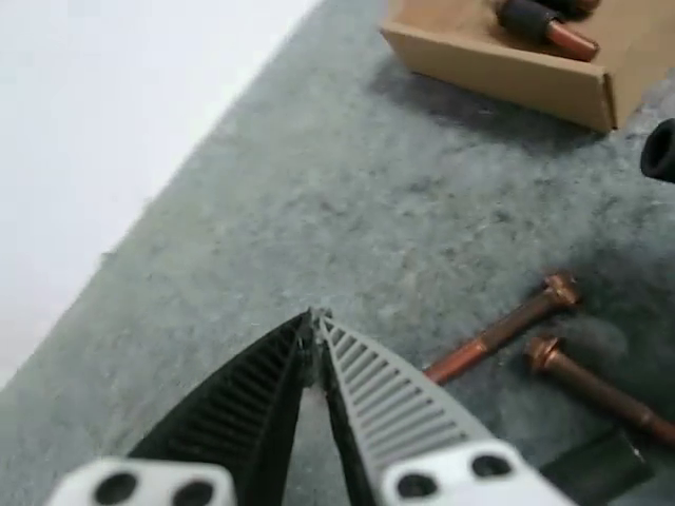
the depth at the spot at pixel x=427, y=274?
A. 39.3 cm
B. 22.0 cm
B.

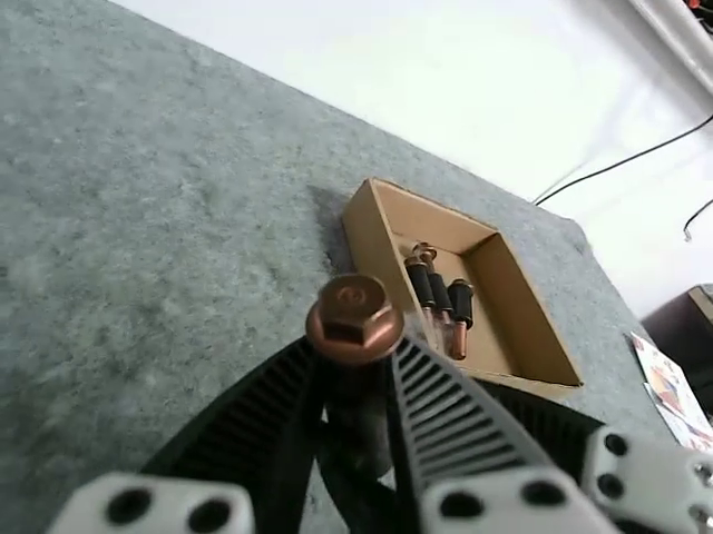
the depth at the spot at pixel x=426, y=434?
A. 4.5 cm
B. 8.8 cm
B.

